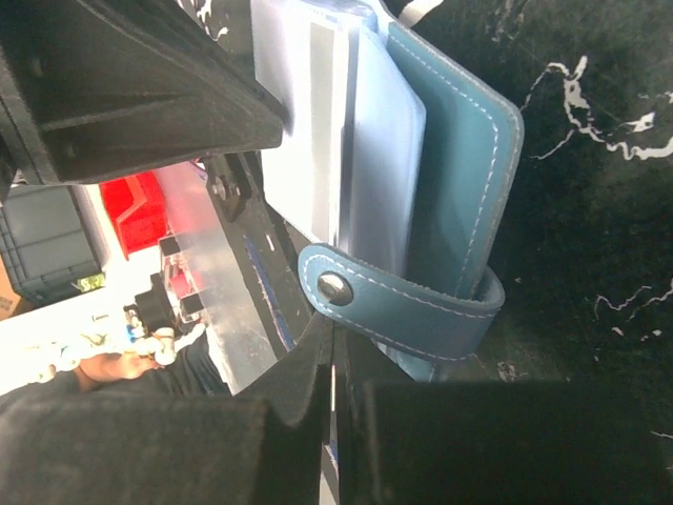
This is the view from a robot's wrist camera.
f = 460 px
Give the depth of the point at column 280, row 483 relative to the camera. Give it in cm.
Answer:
4.5
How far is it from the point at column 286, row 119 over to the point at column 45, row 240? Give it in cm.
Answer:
225.9
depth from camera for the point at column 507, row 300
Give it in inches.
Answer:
5.4
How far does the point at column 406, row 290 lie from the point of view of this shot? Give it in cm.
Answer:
10.2
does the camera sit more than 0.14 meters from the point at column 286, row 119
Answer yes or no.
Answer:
yes
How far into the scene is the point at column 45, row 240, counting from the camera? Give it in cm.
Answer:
203.9
